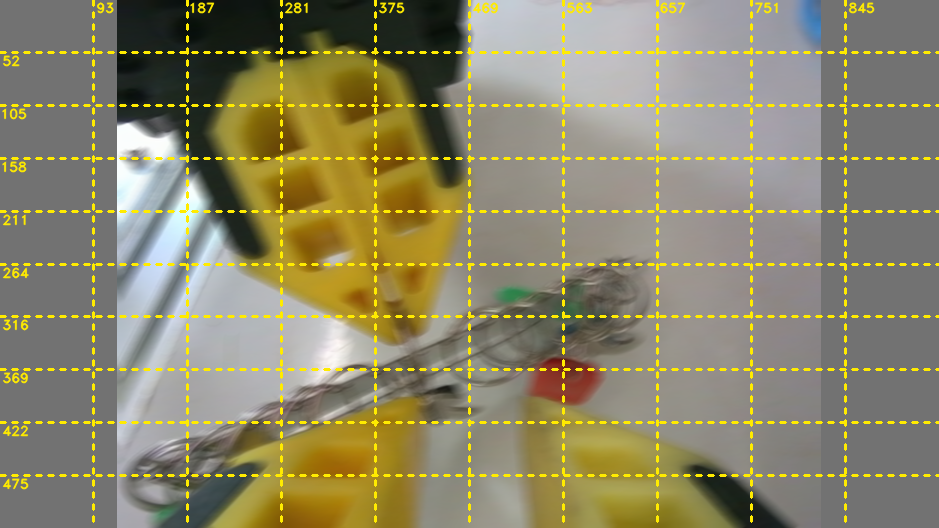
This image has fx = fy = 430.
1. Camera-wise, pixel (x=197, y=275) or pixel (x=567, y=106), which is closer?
Pixel (x=197, y=275).
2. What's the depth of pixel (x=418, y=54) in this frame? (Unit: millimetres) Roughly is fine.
89 mm.
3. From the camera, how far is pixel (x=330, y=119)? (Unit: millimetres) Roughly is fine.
86 mm.
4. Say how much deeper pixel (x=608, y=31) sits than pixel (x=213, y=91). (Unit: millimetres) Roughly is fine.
220 mm.
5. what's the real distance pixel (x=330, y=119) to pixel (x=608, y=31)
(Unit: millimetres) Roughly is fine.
282 mm.
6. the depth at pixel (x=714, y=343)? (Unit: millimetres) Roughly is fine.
197 mm.
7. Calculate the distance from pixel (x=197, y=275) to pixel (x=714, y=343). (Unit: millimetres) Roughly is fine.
258 mm.
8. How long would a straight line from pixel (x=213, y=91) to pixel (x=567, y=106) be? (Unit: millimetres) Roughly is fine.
228 mm.
